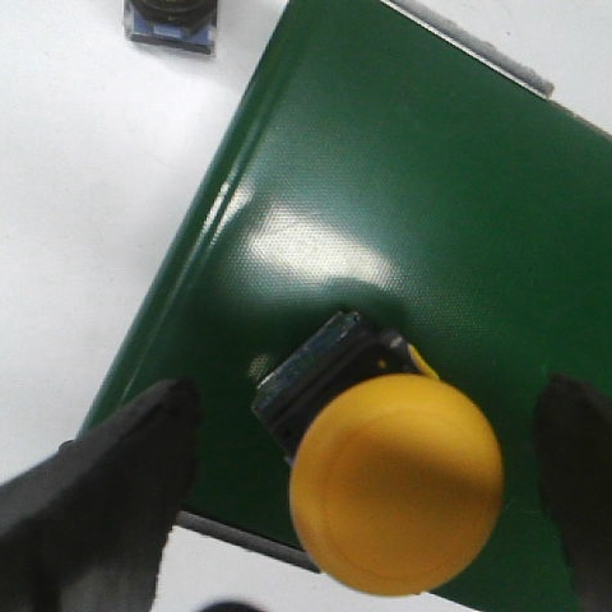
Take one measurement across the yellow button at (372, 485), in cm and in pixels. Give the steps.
True size ~ 4.1 cm
Edge pixels: (291, 485), (502, 485)
Apparent size = 502 - 291 = 211 px
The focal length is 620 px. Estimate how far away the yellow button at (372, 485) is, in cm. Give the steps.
Depth = focal length * true size / apparent size = 620 * 4.1 / 211 = 12.0 cm
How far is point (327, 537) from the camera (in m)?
0.114
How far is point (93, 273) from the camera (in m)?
0.229
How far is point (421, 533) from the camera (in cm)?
11.7
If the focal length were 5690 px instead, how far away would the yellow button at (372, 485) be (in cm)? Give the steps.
Depth = focal length * true size / apparent size = 5690 * 4.1 / 211 = 110.6 cm
